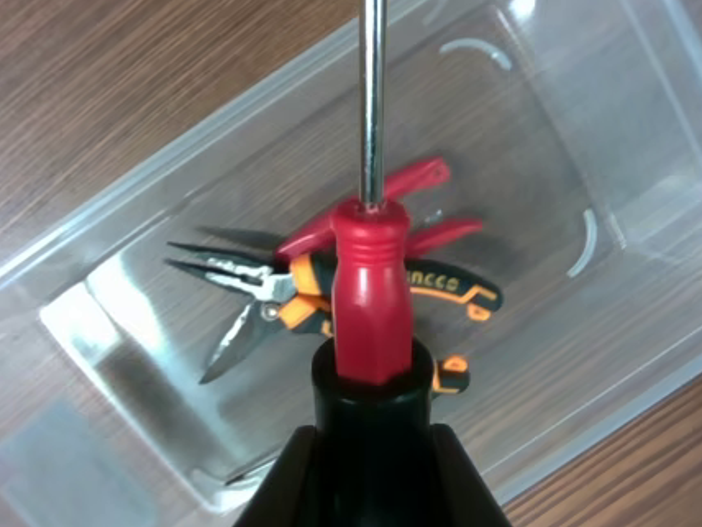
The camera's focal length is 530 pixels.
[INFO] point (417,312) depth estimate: 29.7 cm.
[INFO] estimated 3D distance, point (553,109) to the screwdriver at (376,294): 23.8 cm.
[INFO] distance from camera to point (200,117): 27.1 cm.
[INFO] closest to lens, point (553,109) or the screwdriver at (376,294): The screwdriver at (376,294).
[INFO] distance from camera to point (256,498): 6.8 cm.
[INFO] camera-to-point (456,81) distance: 27.2 cm.
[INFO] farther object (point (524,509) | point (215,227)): Point (524,509).
